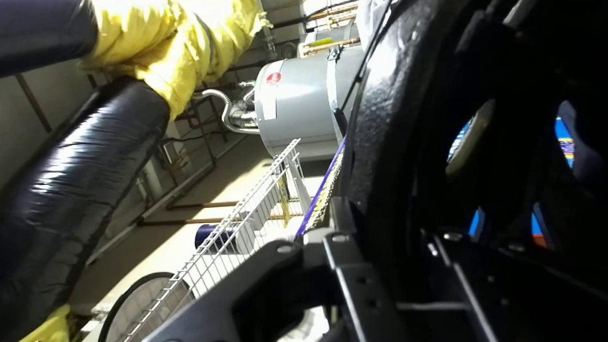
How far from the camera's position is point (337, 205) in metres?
0.158

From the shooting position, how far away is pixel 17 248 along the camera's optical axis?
1189 millimetres

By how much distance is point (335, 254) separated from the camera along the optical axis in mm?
115

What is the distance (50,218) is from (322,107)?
1.140 m

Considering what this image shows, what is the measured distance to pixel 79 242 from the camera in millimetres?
1333

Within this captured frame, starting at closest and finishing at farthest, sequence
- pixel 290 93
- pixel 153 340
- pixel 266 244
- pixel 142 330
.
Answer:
pixel 153 340 → pixel 266 244 → pixel 142 330 → pixel 290 93

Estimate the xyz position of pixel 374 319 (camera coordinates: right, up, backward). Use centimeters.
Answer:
(1.5, -3.2, -8.0)

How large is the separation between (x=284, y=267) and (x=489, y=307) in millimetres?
53

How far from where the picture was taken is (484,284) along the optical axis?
9.3cm

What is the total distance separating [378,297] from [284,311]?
4.0cm

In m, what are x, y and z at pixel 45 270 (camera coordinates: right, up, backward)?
(-0.826, -0.319, -1.217)

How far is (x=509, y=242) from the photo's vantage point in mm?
119

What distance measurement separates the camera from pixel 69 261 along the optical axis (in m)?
1.295

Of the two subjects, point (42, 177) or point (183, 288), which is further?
point (42, 177)

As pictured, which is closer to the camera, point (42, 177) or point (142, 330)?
point (142, 330)

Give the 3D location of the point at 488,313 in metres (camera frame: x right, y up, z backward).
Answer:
(0.040, -0.031, -0.082)

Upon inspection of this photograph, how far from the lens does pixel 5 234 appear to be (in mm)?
1194

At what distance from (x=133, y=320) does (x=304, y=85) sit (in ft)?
4.418

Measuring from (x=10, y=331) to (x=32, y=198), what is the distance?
414 mm

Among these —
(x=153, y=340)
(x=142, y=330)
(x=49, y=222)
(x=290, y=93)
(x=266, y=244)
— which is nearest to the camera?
(x=153, y=340)

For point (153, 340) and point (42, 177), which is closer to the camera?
point (153, 340)

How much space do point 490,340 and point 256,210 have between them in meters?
1.070

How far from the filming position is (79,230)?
1330 millimetres
